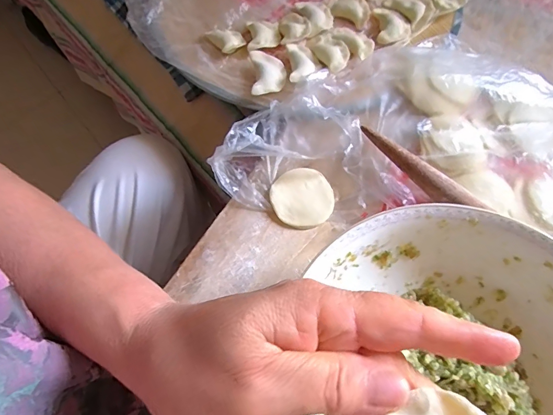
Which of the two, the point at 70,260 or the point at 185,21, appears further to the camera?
the point at 185,21

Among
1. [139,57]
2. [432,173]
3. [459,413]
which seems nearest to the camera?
[459,413]

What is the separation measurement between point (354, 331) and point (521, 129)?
310mm

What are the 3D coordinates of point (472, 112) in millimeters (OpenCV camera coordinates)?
(196, -95, 373)

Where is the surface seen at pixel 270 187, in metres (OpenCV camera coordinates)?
(-0.006, -0.018, 0.340)

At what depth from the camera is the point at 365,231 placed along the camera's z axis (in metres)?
0.253

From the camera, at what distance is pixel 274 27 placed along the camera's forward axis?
0.418 meters

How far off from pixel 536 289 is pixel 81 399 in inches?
11.53

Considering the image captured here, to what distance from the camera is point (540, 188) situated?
1.011 feet

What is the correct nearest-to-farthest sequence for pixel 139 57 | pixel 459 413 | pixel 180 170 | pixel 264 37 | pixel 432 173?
pixel 459 413 < pixel 432 173 < pixel 264 37 < pixel 180 170 < pixel 139 57

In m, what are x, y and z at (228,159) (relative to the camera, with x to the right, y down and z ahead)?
(-0.042, -0.042, 0.327)

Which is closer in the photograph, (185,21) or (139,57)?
(185,21)

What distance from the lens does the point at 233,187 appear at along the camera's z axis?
33.5 centimetres

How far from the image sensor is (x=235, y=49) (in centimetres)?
40.6

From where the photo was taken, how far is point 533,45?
0.417 m

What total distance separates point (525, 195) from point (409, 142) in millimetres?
105

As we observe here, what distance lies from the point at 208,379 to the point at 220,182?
0.220m

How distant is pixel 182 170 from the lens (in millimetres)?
494

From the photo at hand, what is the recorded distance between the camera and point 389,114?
367 mm

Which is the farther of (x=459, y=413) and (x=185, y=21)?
(x=185, y=21)

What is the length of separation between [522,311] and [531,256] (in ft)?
0.151

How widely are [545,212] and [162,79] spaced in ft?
1.596

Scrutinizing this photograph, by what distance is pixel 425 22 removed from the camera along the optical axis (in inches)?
16.26
